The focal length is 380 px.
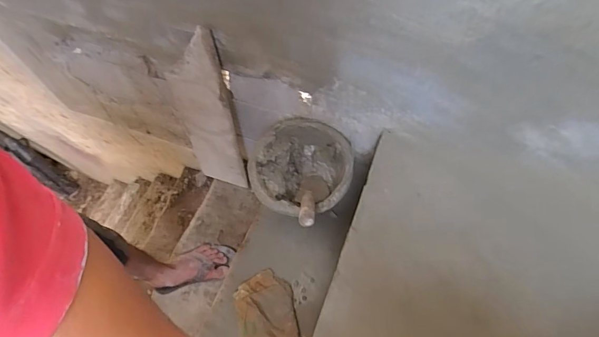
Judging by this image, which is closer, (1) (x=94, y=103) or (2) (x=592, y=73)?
(2) (x=592, y=73)

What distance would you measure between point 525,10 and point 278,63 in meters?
0.48

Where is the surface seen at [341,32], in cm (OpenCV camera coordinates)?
(7.7, -24.7, 68.6)

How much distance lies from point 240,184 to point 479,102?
86.4 centimetres

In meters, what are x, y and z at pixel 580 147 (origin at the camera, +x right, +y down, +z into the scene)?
(0.521, -0.040, 0.703)

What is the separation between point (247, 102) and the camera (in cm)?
105.2

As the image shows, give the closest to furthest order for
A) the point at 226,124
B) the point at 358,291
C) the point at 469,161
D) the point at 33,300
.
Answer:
the point at 33,300
the point at 358,291
the point at 469,161
the point at 226,124

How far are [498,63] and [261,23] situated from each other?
1.424 feet

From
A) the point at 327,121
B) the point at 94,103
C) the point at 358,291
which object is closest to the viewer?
the point at 358,291

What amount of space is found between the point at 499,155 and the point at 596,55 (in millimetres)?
278

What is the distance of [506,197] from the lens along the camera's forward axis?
781 millimetres

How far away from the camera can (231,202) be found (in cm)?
133.7

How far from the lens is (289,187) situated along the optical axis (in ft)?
3.23

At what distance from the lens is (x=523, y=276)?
0.72 m

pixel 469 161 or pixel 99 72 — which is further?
pixel 99 72

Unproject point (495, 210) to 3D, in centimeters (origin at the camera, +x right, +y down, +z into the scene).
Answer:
(40.3, 8.7, 77.7)

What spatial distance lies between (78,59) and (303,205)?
93.9cm

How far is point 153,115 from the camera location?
136.2 centimetres

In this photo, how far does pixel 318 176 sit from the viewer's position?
3.449ft

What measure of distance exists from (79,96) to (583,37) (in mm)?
1540

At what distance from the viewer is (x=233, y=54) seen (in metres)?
0.88

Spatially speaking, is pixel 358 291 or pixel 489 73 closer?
pixel 489 73

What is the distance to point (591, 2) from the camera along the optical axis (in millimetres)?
478
